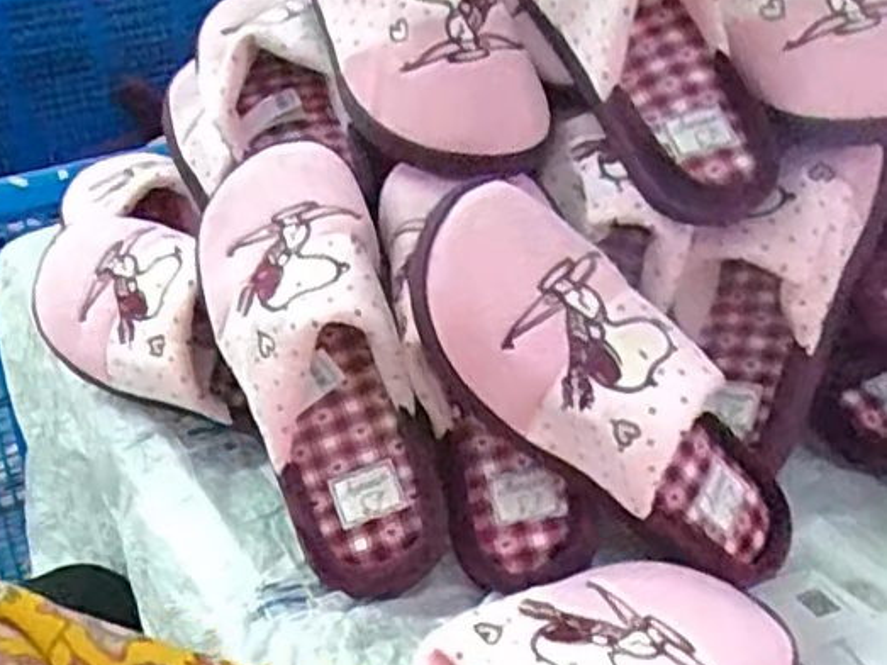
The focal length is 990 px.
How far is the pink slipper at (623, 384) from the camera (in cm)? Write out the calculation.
Opposite edges: (428, 217), (779, 568)
Physical size across the line of sight ≈ 23.9 cm
Apparent size = sqrt((779 - 428)^2 + (568 - 217)^2) = 496 px
Distance from the camera = focal length * physical size / apparent size = 990 * 23.9 / 496 = 47.7 cm
